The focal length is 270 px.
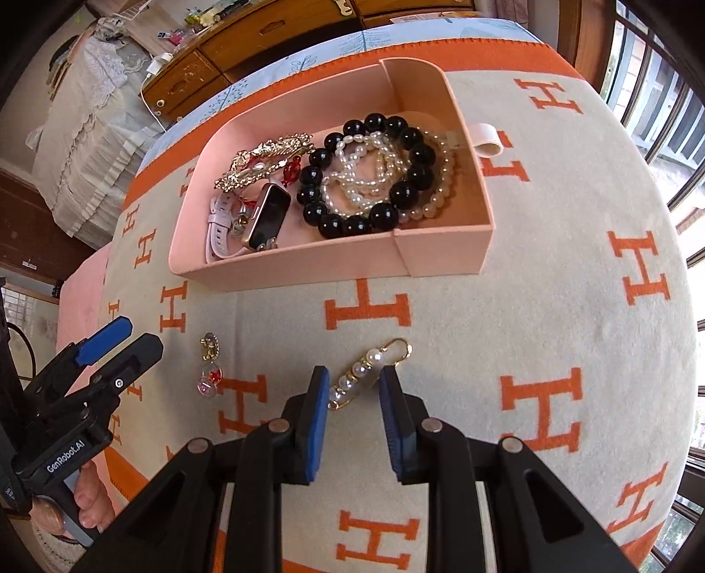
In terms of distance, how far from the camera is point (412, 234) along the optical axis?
0.09 m

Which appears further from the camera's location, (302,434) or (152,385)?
(152,385)

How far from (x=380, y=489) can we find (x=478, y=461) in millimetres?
77

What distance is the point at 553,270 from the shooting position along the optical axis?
0.362ft

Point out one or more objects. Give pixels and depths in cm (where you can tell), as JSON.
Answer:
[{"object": "black bead bracelet", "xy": [383, 216]}, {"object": "pink open box", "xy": [308, 271], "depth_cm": 13.4}, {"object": "pink watch", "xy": [267, 216], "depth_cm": 15.1}]

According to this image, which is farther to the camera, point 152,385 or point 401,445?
point 152,385

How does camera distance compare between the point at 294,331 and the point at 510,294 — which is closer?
the point at 510,294

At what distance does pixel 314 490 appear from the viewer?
12.9 cm

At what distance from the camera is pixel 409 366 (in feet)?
0.42

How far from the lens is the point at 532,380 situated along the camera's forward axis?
105mm

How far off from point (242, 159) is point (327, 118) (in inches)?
2.73

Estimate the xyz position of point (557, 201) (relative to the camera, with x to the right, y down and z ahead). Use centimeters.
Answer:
(11.7, -5.9, 11.4)

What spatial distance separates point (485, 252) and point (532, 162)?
0.09m

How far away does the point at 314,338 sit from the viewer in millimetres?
147

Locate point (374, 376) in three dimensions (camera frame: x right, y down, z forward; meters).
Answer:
(0.011, 0.036, 0.132)

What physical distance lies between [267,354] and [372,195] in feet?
0.37

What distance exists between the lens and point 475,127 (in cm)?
10.7

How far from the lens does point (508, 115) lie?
0.13 meters
